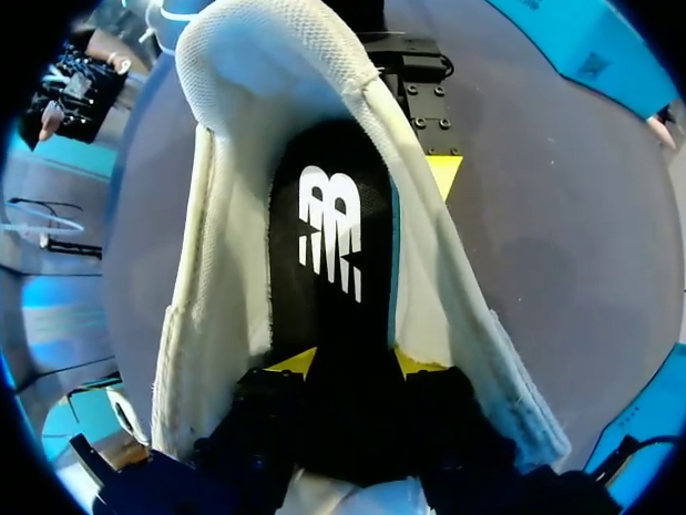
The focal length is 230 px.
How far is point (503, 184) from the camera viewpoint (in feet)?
0.395

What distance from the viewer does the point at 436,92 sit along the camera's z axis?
88 mm

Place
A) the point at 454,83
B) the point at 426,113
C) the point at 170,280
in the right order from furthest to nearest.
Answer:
the point at 170,280
the point at 454,83
the point at 426,113

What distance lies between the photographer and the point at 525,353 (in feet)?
0.362

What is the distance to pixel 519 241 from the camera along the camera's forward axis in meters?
0.117

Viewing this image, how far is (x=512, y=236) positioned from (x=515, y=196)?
0.028m

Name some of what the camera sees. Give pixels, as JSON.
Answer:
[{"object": "white logo", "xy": [328, 247]}]

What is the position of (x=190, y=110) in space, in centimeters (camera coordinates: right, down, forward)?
(-17.7, -16.9, 18.3)

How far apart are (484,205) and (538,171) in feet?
0.196

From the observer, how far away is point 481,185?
124 millimetres

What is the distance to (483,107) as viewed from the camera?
0.124 m

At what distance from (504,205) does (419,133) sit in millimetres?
79

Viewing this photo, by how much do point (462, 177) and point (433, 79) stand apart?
0.064 meters

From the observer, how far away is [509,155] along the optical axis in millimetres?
120

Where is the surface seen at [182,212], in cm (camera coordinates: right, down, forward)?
(-14.3, -4.1, 16.9)

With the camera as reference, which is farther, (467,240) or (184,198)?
(184,198)

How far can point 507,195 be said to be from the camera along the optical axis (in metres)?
0.120

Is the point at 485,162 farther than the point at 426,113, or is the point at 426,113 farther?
the point at 485,162
